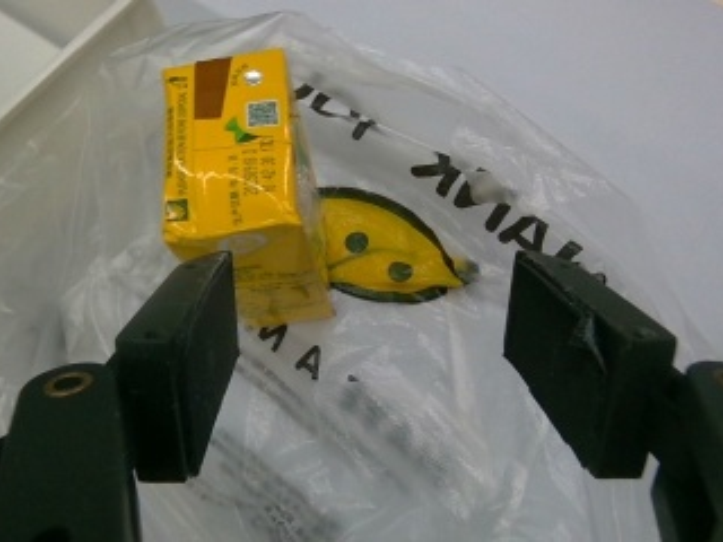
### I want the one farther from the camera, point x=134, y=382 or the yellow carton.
The yellow carton sits farther back.

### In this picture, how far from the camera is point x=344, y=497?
It's roughly 205 millimetres from the lens.

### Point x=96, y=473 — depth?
Approximately 52 millimetres.

